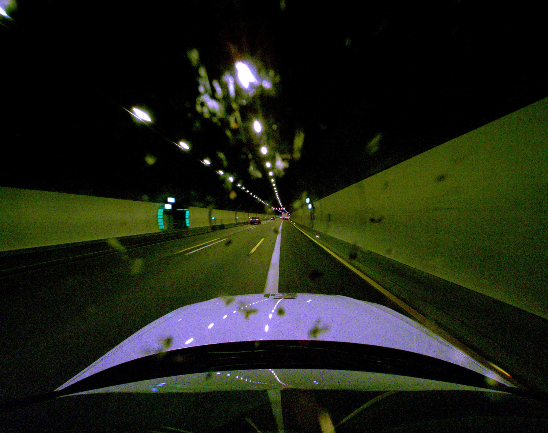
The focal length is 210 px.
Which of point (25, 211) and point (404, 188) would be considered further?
point (25, 211)

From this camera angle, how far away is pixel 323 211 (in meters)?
18.8

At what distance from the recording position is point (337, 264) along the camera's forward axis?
21.6ft

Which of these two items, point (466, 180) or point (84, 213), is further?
point (84, 213)

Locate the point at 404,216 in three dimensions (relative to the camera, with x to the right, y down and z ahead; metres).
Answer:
(3.91, 0.03, 6.34)

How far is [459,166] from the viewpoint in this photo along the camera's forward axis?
14.1 feet

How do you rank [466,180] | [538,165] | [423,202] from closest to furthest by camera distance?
[538,165] < [466,180] < [423,202]

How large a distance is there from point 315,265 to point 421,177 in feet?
12.4

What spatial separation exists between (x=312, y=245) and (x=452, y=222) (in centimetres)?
666

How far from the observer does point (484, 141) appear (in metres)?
3.71

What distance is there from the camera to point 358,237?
9.65m

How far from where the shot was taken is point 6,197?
9687 millimetres

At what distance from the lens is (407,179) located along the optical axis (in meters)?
6.05

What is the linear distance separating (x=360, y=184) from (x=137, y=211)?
18846 millimetres

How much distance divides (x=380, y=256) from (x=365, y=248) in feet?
4.87

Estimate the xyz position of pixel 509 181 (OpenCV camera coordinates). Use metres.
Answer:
(3.84, -0.55, 3.40)

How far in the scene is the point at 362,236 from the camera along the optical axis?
30.2 feet

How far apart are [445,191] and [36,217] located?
1780cm

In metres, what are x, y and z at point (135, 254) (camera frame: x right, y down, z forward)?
(-5.21, 1.42, 7.52)

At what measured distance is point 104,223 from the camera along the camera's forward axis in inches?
589

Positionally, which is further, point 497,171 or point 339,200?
point 339,200

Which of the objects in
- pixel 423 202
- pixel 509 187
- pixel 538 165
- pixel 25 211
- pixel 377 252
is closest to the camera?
pixel 538 165

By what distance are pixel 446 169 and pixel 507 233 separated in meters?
1.84
